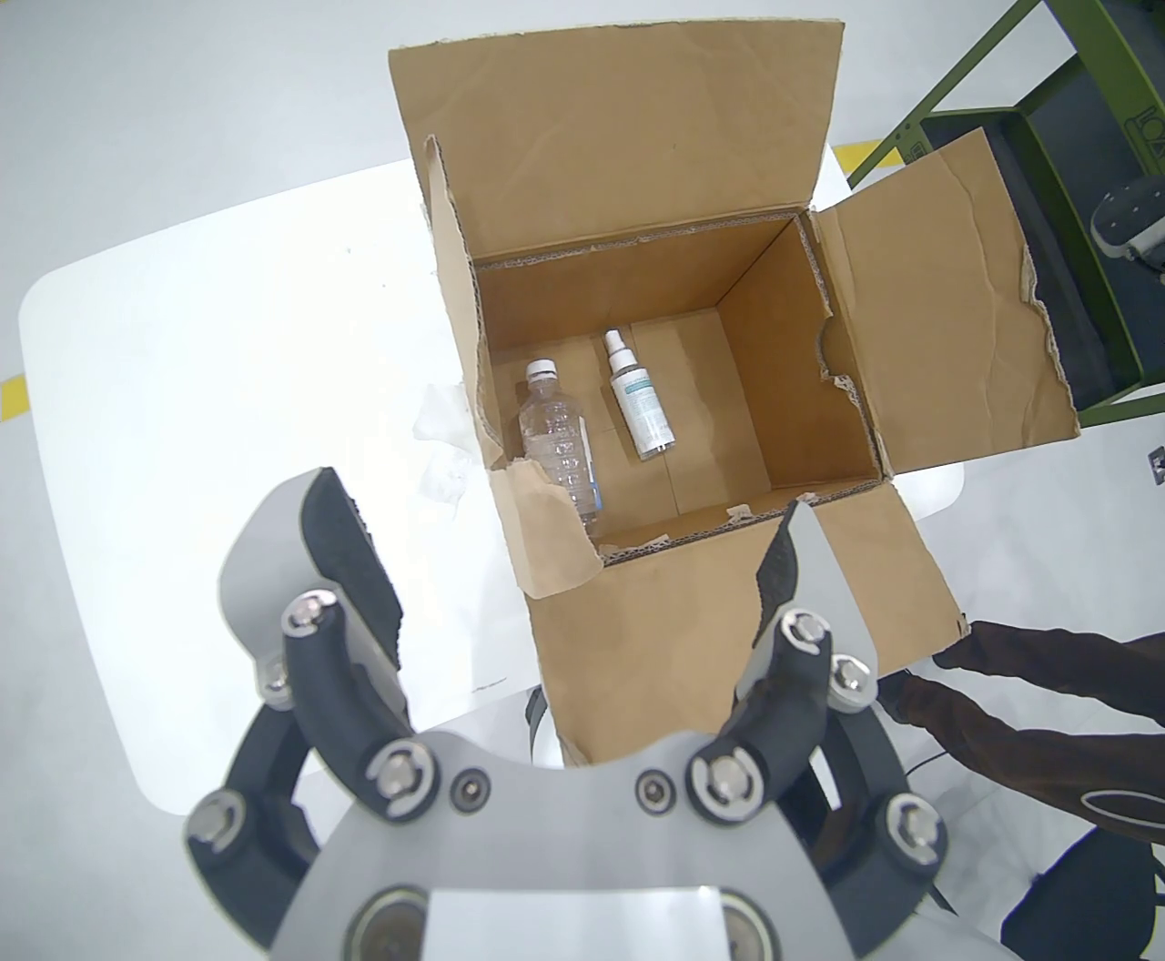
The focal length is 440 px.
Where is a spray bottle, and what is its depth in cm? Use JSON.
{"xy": [637, 400], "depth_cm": 44.4}
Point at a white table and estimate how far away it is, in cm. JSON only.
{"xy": [228, 364], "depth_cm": 43.3}
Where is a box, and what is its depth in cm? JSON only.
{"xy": [783, 347], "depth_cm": 40.8}
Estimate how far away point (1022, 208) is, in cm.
81.9
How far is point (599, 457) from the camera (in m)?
0.466
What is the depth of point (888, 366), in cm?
33.0
